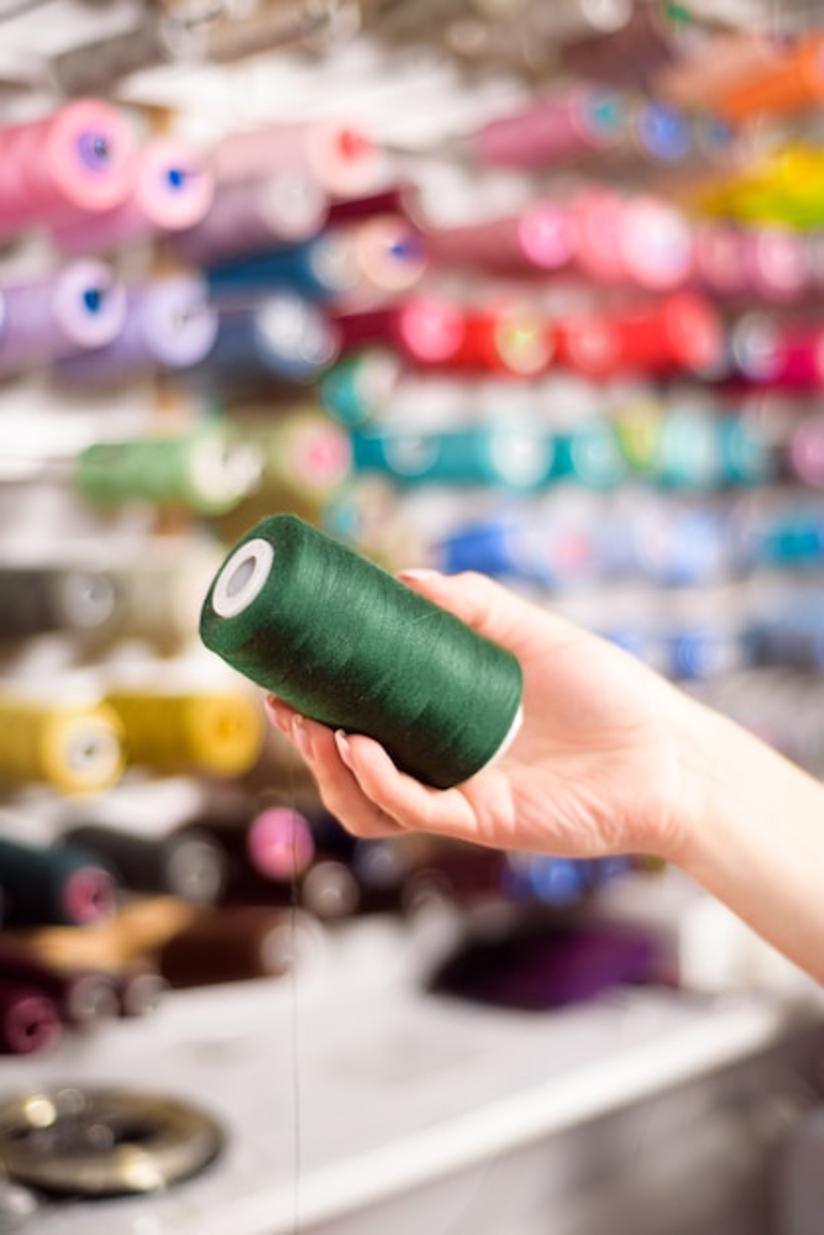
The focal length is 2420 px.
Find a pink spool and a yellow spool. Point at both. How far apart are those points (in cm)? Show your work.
Pink spool: at (304, 150), depth ≈ 135.0 cm
Yellow spool: at (192, 730), depth ≈ 128.3 cm
Offset across the image ≈ 32.5 cm
Depth offset = 135.0 − 128.3 = 6.7 cm
Distance = √(offset across the image² + depth offset²) = √(32.5² + 6.7²) = 33.2 cm
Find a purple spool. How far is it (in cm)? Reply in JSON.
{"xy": [152, 334], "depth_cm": 128.0}
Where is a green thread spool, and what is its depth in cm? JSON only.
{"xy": [359, 650], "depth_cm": 89.4}
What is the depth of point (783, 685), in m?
1.767
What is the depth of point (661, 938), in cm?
161.5
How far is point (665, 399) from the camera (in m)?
1.777
